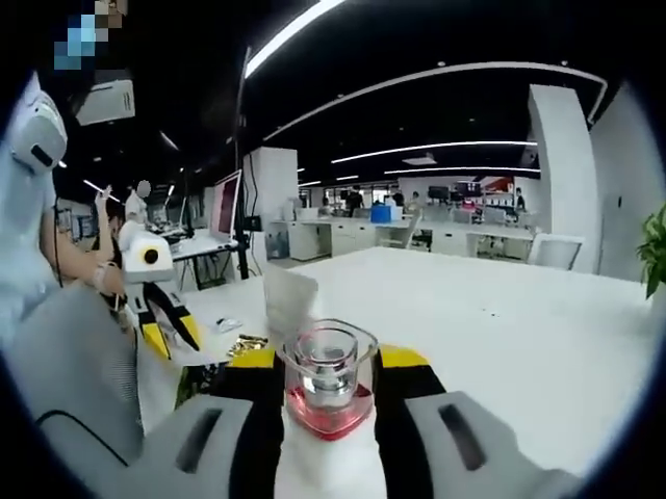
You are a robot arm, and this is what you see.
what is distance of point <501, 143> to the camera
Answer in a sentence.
It's 10.3 feet away.
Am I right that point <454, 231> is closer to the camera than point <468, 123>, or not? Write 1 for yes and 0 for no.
1
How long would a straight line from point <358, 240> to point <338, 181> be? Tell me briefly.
Roughly 10.2 feet in a straight line.
